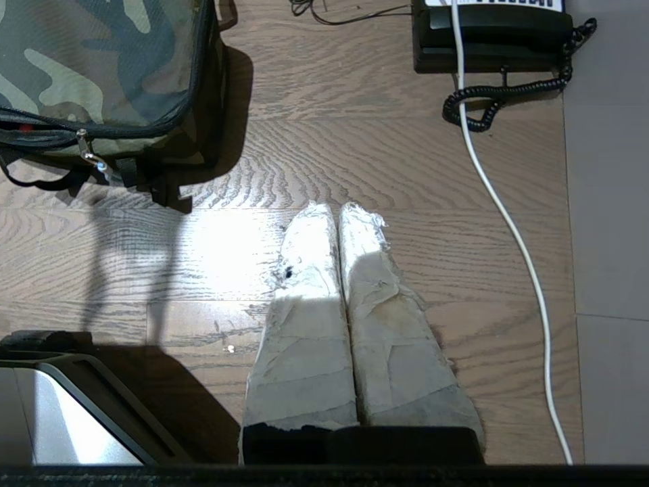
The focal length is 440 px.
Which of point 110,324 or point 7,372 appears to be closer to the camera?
point 7,372

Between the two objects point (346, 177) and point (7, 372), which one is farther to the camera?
point (346, 177)

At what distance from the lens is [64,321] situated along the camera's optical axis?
23.42 inches

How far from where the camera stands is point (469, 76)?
2.140 feet

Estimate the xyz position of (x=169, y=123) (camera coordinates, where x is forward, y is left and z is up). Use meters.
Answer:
(0.465, 0.171, 0.133)

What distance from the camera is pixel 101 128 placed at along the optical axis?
45.8cm

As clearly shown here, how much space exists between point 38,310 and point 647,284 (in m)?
0.78

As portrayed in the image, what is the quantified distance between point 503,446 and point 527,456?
3.5 cm

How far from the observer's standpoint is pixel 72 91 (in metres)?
0.45

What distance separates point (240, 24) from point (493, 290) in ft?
1.80

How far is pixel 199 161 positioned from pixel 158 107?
0.395 feet

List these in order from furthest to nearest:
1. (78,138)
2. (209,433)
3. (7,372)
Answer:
(209,433) > (78,138) > (7,372)

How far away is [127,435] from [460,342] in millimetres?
446

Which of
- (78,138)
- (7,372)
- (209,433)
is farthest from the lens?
(209,433)

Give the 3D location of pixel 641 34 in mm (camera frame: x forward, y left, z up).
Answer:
(505, -360, 238)

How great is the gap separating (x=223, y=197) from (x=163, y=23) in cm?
24.2

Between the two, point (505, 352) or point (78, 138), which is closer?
point (78, 138)

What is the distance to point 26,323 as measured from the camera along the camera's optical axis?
591mm

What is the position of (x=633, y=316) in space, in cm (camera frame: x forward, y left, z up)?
(52.2, -36.3, -8.6)

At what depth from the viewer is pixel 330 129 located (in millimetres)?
646

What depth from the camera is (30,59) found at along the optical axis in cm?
44.8

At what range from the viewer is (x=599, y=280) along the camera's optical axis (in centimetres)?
58.1

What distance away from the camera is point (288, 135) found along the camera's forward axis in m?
0.64
